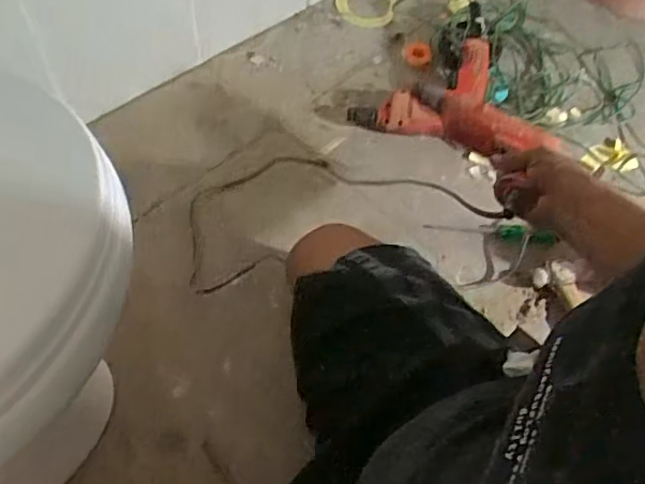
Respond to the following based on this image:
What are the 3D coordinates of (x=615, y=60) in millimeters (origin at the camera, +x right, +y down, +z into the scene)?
(557, -345, 1201)

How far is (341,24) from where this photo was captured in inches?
48.48

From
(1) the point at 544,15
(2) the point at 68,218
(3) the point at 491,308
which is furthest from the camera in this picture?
(1) the point at 544,15

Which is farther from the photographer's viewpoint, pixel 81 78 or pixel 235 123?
pixel 81 78

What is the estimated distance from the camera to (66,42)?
45.42 inches

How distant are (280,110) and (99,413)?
0.561 metres

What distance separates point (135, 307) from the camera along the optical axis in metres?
0.838

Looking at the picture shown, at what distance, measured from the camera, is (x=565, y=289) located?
0.916 m

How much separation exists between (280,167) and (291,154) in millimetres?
34

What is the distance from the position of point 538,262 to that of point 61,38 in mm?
901

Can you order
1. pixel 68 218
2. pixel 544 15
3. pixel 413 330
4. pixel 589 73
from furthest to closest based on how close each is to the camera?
pixel 544 15, pixel 589 73, pixel 413 330, pixel 68 218

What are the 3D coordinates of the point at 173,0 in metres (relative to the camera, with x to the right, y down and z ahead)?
(-0.280, -0.452, 1.183)

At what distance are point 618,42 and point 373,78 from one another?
1.615ft

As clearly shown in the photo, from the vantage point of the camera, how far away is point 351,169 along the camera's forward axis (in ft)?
3.363

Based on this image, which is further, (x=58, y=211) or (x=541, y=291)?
(x=541, y=291)

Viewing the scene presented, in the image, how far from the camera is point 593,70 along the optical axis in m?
1.183

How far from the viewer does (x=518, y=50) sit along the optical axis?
3.946 ft

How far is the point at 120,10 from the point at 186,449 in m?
0.759

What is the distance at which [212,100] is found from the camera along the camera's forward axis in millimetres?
1072

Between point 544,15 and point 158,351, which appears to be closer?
point 158,351

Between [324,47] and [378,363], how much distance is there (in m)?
0.738

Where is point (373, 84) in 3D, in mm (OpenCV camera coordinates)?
(93, -287, 1149)

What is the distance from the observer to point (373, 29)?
1.226m
